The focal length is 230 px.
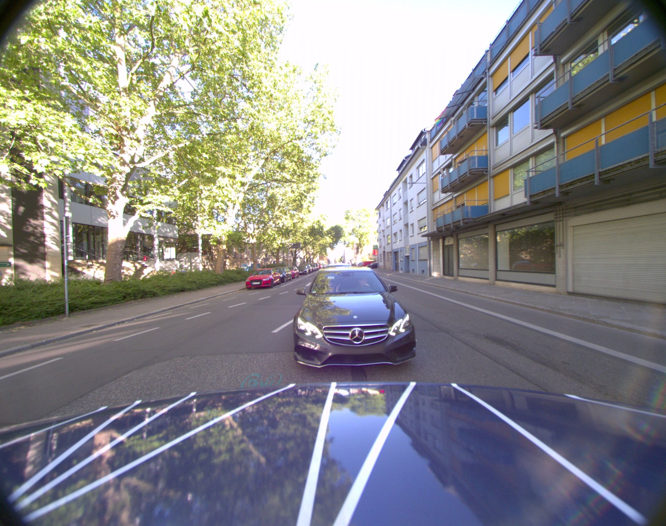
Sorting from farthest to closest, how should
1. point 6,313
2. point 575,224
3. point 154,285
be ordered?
point 154,285 → point 575,224 → point 6,313

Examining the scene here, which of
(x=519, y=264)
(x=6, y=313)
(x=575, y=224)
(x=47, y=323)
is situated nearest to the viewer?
(x=6, y=313)

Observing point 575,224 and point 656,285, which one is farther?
point 575,224

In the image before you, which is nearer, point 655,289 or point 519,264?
point 655,289

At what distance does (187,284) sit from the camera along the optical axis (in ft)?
47.6

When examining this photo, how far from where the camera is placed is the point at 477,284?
574 inches

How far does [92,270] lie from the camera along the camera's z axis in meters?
15.5

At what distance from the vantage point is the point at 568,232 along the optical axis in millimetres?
8771

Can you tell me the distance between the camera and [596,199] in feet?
25.4

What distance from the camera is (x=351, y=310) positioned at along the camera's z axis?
3.74m

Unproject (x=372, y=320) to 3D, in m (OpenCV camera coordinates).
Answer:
(0.56, 0.80, 3.41)

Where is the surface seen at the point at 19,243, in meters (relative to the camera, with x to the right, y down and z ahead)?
(-16.68, -1.18, 12.39)

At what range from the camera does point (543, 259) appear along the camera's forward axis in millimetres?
16755

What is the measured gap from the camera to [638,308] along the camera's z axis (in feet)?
22.2

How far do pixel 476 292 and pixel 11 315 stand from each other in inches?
663

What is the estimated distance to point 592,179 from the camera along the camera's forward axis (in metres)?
6.64

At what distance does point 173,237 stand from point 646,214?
38710mm

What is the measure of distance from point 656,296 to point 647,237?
5.42ft

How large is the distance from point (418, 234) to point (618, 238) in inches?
685

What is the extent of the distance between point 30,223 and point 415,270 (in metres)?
28.9

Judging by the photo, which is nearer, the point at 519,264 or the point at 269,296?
the point at 269,296

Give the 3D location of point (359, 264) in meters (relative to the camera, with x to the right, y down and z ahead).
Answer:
(8.15, -0.23, 76.99)

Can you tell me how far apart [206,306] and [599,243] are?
15271 mm
